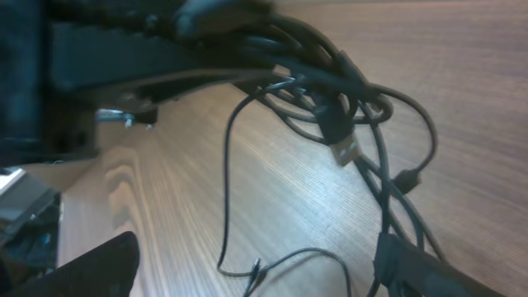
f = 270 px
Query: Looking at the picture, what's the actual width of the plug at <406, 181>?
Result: Approximately 2.8 cm.
